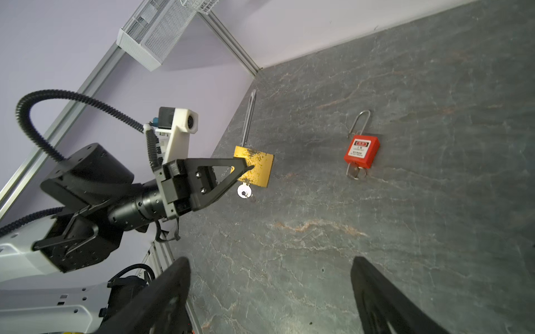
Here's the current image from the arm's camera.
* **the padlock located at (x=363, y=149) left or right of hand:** Right.
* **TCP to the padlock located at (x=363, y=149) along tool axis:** 0.211 m.
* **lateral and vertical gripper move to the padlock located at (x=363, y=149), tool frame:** 0.151 m right, 0.031 m down.
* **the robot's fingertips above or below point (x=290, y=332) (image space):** Above.
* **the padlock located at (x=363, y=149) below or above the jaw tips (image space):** Above.
